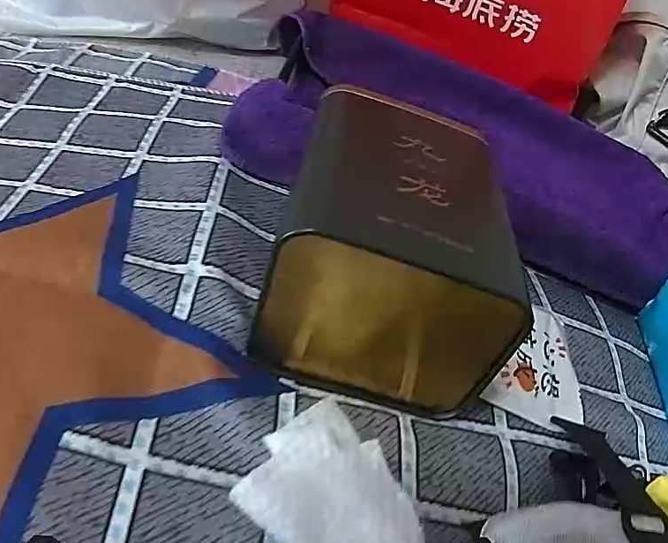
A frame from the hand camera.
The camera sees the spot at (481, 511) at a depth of 6.5 inches.
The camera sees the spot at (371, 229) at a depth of 6.0 inches.
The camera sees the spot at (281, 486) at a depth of 5.4 inches.
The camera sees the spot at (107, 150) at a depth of 9.9 inches.
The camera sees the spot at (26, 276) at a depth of 6.9 inches.
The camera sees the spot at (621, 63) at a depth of 17.6 inches.
